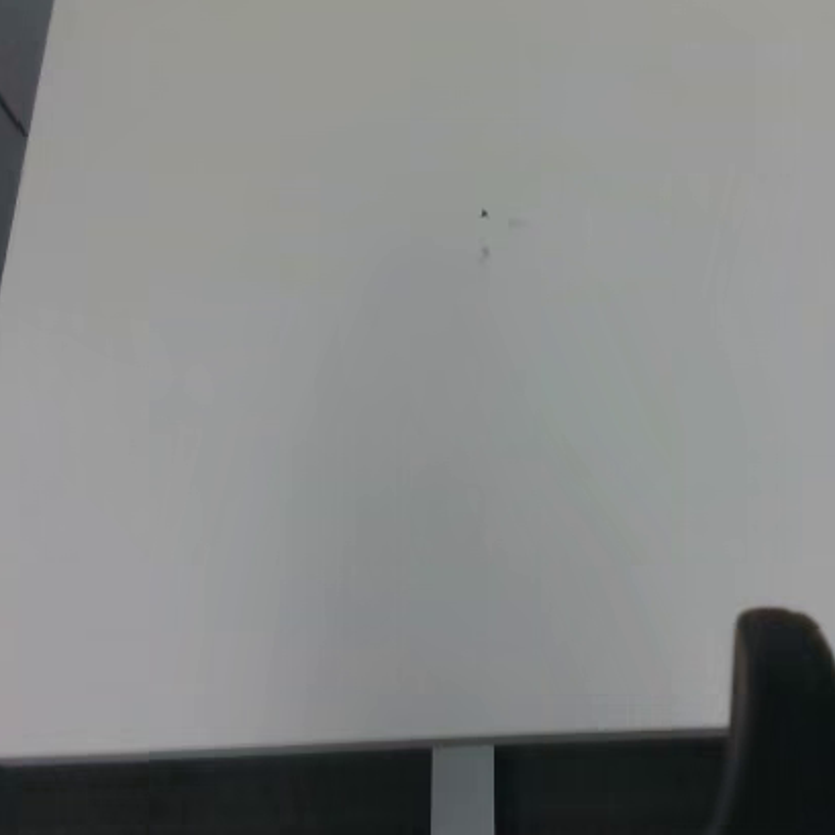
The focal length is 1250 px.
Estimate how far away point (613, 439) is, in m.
0.546
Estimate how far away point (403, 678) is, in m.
0.508
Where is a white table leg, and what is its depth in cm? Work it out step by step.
Pixel: (462, 768)
Opposite edges: (431, 817), (493, 817)
Span in the image = 493 - 431 = 62 px
Actual span: about 6.0 cm
Distance = focal length * actual span / span in the image = 1250 * 6.0 / 62 = 121.0 cm
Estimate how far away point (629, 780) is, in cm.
124.9
